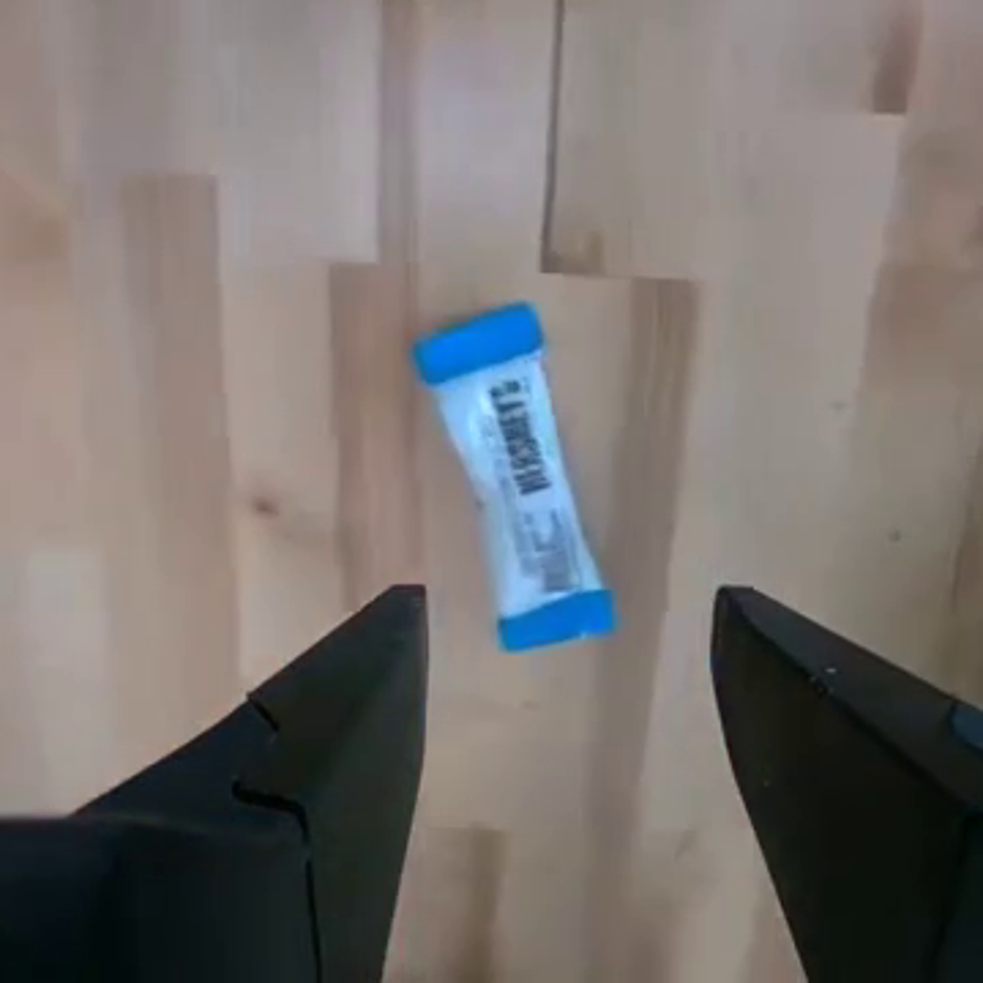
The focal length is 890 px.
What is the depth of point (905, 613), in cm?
25.9
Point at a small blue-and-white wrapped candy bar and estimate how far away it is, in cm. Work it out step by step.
Pixel: (514, 479)
Edges: (470, 317), (563, 643)
Span in the image = √((563 − 470)² + (643 − 317)²) = 339 px
Physical span ≈ 9.5 cm
Distance from the camera = focal length × physical span ÷ span in the image = 890 × 9.5 ÷ 339 = 24.9 cm
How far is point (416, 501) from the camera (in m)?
0.261
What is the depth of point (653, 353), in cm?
24.0
